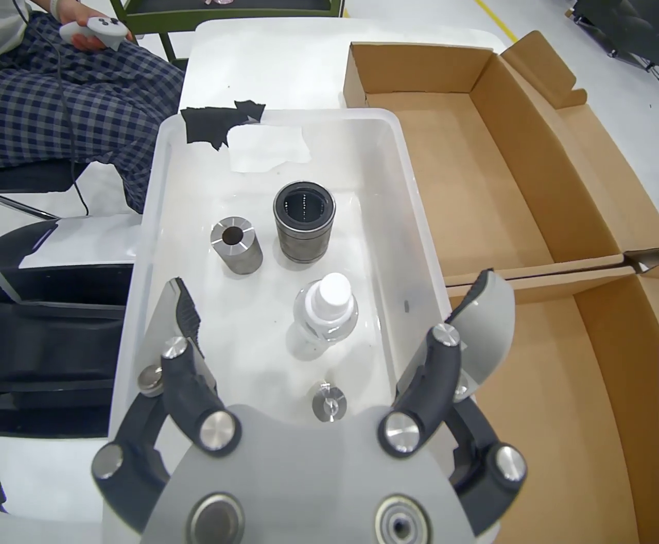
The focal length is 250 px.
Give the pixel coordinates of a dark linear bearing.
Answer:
(304, 221)

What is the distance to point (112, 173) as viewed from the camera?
0.887 m

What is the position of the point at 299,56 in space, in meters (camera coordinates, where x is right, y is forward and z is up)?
(-0.032, 0.388, 0.340)

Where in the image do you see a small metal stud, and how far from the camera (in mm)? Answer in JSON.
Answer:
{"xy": [330, 401], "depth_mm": 172}

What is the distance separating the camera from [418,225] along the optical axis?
16.9cm

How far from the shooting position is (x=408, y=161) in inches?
7.49

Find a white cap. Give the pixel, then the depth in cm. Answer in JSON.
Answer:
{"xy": [326, 309], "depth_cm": 11.4}

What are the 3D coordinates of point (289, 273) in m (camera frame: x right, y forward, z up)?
(-0.031, 0.254, -0.011)

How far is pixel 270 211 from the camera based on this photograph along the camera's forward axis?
0.278 m

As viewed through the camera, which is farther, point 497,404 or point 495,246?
point 495,246

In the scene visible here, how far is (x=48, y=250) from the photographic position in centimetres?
47.7

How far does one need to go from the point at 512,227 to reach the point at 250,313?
1.039 ft

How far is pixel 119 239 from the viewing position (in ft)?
1.638

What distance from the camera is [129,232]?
0.510m

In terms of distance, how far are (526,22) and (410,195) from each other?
332.1cm

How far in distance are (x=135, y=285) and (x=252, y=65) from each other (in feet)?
1.312

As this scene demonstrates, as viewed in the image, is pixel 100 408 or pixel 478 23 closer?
pixel 100 408

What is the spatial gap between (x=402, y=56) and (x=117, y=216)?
623 mm

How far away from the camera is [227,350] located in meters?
0.225

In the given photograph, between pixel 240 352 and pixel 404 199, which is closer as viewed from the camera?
pixel 404 199
